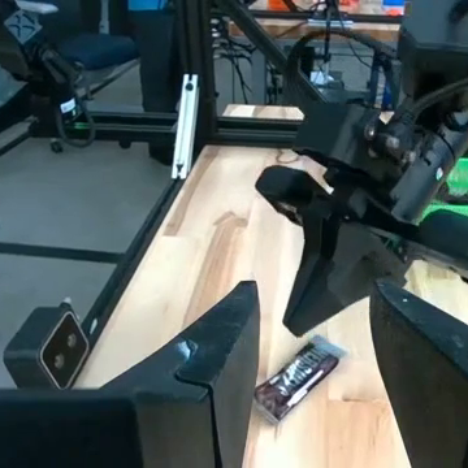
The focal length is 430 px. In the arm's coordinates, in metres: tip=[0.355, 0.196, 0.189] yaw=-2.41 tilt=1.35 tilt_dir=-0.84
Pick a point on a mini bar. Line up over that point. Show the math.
Mini bar: pixel (299, 378)
Going straight down, the gripper lands: below the picture
Offset right in the picture ≈ -0.002 m
Offset up in the picture ≈ 0.120 m
Picture right, in the arm's axes = (cos(yaw), sin(yaw)) = (cos(-2.41), sin(-2.41)) = (-0.744, -0.668)
Picture up, in the arm's axes = (-sin(yaw), cos(yaw)) = (0.668, -0.744)
Move = offset right * picture right + offset up * picture up = -0.002 * (-0.744, -0.668) + 0.120 * (0.668, -0.744) = (0.082, -0.088) m
Goal = tip + move = (0.355, 0.196) + (0.082, -0.088) = (0.437, 0.108) m
Length of the move = sqrt(0.082^2 + (-0.088)^2) = 0.120 m
Lined up before moving (within 0.02 m)? 0.120 >= 0.02, so no
